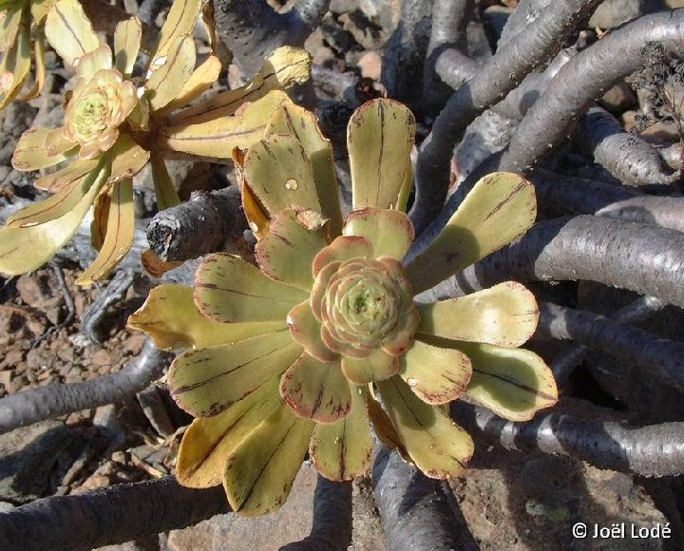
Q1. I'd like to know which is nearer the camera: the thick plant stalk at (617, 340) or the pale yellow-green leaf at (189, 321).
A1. Pretty sure it's the pale yellow-green leaf.

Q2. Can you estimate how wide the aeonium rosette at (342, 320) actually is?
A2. My estimate is 17.2 centimeters.

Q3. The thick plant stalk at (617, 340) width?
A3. roughly 1.6 centimeters

